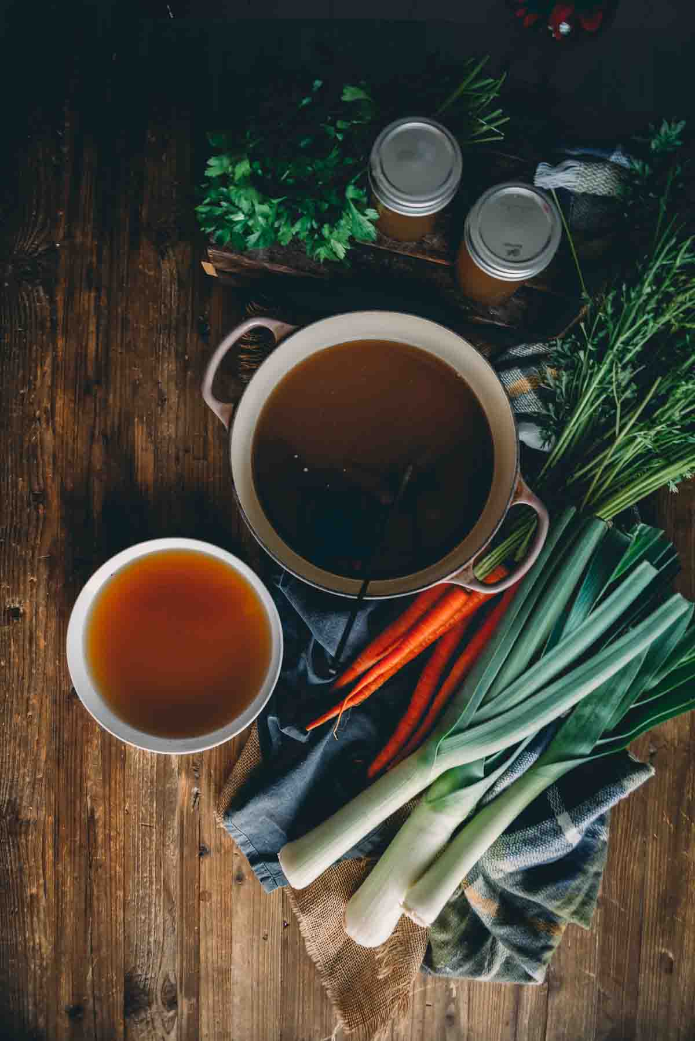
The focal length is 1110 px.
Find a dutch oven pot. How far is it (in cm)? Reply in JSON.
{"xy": [399, 333], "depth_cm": 91.0}
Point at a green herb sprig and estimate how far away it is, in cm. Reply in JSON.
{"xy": [321, 162], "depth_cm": 83.5}
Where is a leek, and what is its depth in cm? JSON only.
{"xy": [495, 728], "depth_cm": 92.0}
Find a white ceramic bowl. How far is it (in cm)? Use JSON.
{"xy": [96, 696], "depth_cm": 94.3}
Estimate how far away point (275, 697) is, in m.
0.968
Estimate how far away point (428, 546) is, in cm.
91.9
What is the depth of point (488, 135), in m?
0.911
